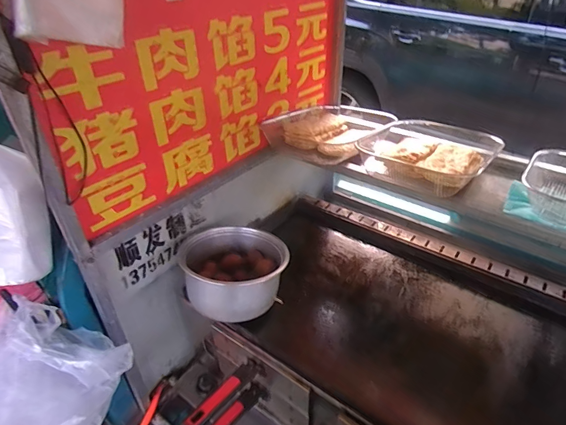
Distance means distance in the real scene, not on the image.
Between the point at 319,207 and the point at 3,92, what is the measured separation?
86.9 cm

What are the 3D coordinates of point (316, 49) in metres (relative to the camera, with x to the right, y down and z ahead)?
(0.097, -0.470, 1.088)

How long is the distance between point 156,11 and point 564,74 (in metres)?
2.42

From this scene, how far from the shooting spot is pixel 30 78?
0.52 metres

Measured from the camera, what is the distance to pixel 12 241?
61.6cm

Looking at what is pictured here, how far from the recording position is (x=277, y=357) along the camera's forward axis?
2.506 ft

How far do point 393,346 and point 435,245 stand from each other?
360 mm

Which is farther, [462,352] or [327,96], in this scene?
[327,96]

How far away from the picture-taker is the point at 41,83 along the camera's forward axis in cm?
55.0

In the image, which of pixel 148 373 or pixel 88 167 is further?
pixel 148 373

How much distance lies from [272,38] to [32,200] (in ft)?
2.11

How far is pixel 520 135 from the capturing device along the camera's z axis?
2418 mm

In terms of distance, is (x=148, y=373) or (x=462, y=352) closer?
(x=462, y=352)

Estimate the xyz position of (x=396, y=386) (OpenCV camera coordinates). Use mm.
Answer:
(220, 338, 732)

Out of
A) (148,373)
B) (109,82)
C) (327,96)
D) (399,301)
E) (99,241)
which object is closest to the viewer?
(109,82)

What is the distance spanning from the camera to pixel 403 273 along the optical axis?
99.7 cm

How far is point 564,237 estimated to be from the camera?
704 mm

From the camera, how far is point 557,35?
2210 millimetres

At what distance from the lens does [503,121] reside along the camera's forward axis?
2476mm

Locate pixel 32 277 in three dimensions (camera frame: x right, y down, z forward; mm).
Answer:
(-431, 113, 650)

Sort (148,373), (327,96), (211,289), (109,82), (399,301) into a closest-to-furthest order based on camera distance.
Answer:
(109,82)
(211,289)
(399,301)
(148,373)
(327,96)

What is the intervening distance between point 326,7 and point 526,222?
75.3 centimetres

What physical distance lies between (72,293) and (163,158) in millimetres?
325
